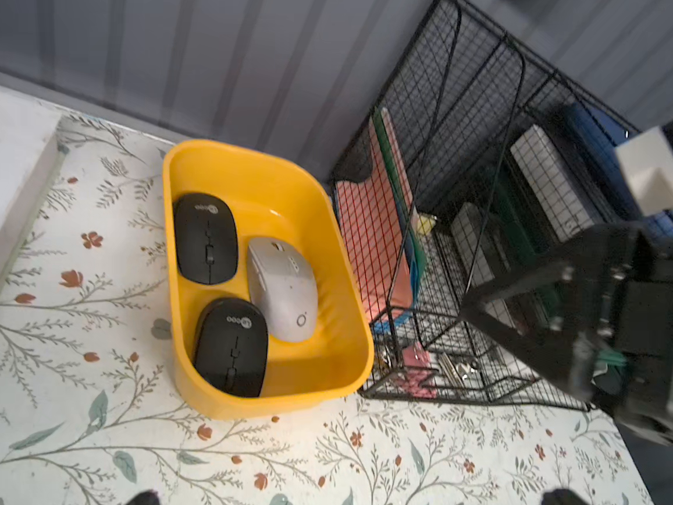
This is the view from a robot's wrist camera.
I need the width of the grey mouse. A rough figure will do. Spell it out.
Six centimetres.
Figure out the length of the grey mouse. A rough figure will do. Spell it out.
Nine centimetres.
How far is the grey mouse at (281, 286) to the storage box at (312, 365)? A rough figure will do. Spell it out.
Eight centimetres.
